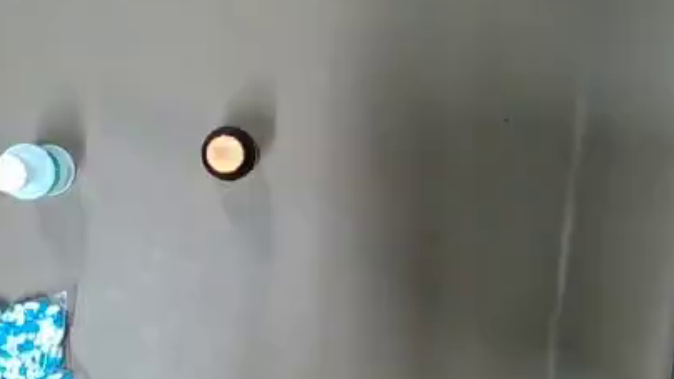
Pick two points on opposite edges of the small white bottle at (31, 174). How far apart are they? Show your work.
Real size ≈ 4.5 cm
Opposite edges: (31, 144), (31, 199)
Size in pixels = 199 − 144 = 55 px
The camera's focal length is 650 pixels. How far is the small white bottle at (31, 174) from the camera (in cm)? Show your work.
Distance from the camera = focal length × real size / size in pixels = 650 × 4.5 / 55 = 53.2 cm
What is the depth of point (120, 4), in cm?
58.0
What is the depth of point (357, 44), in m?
0.588
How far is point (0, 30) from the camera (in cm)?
58.1
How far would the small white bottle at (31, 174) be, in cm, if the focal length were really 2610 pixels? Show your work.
Distance from the camera = focal length × real size / size in pixels = 2610 × 4.5 / 55 = 213.5 cm
